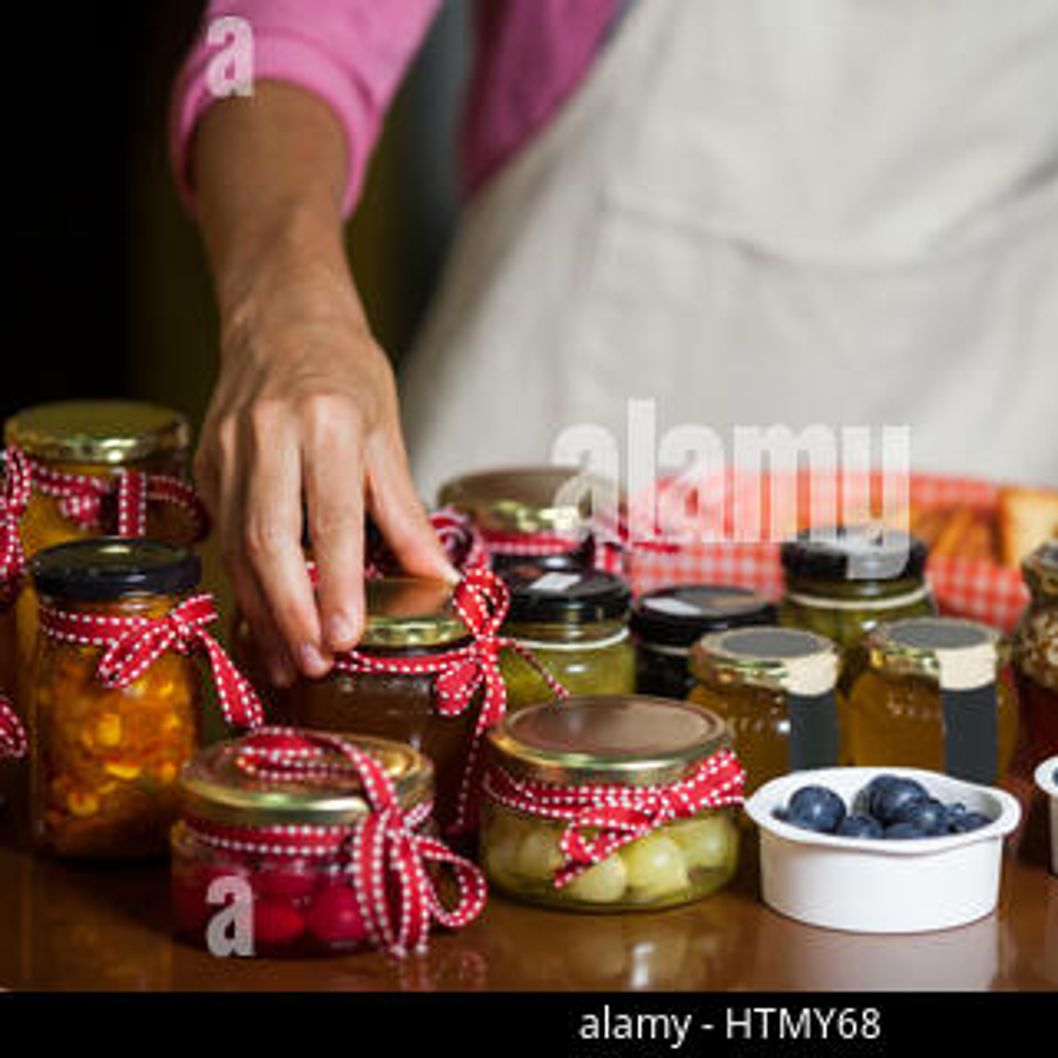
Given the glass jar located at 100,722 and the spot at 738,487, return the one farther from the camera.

spot at 738,487

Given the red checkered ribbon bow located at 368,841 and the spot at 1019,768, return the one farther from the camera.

spot at 1019,768

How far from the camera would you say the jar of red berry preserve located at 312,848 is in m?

1.25

